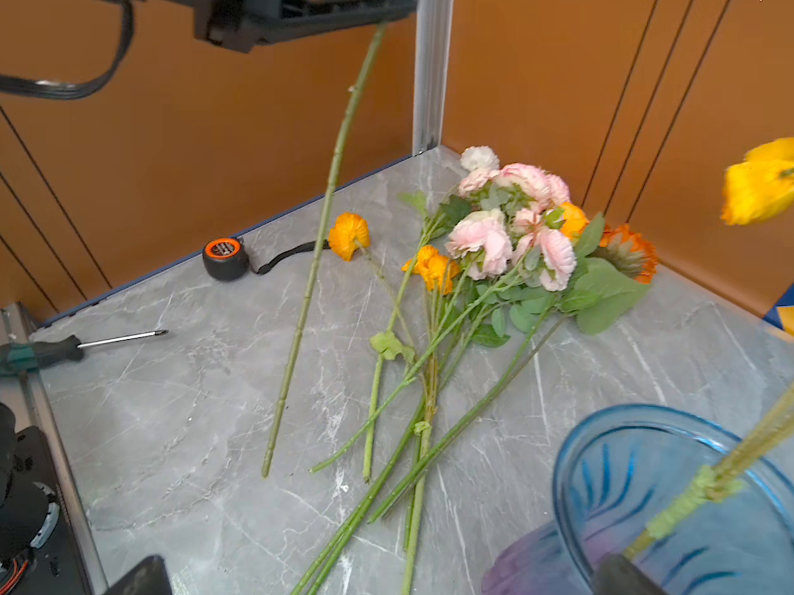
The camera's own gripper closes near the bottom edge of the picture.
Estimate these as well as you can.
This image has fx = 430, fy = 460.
How far is the yellow rose stem near (521, 361) from the end effector fingertips?
Options: 0.304 m | 0.436 m | 0.213 m
Answer: 0.436 m
How big is the gap between the gripper tips and the vase near (746, 562)?
Options: 0.382 m | 0.179 m
Answer: 0.179 m
